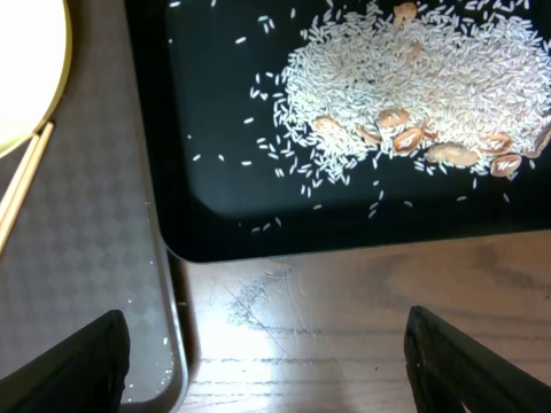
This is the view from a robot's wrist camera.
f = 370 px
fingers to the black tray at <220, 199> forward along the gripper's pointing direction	6.5 in
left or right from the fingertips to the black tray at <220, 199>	left
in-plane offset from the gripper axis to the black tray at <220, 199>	left 1.1 in, then down 1.3 in
